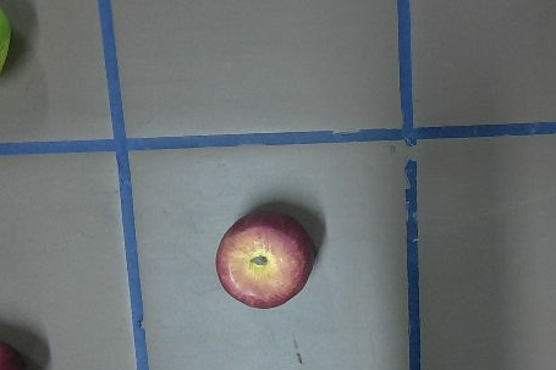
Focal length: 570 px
Prompt: Judging by the image, how wide do you think the red apple at (267, 250) is? Give it in m.
Response: ~0.070 m

Prompt: Tell me the distance from the viewpoint to the red apple at (267, 250). Give it in m.
Response: ~0.423 m

